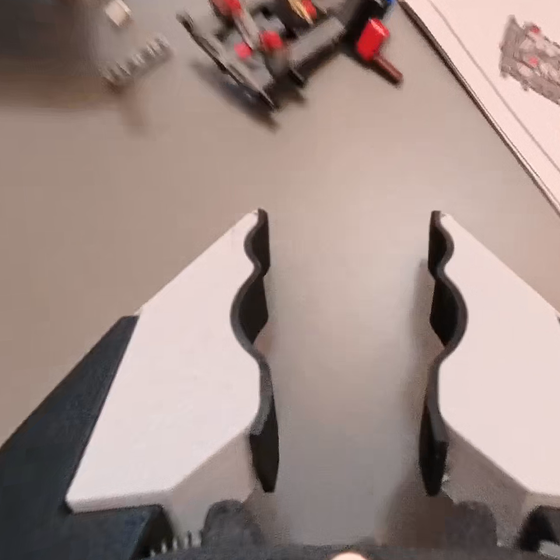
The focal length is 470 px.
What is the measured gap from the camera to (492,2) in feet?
0.611

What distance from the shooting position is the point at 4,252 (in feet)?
0.652

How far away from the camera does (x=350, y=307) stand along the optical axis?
0.536 feet

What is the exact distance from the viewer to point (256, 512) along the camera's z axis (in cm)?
15.0

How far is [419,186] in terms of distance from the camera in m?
0.172

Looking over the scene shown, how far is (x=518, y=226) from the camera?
15.9cm

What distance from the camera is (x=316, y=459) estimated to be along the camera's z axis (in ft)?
0.493
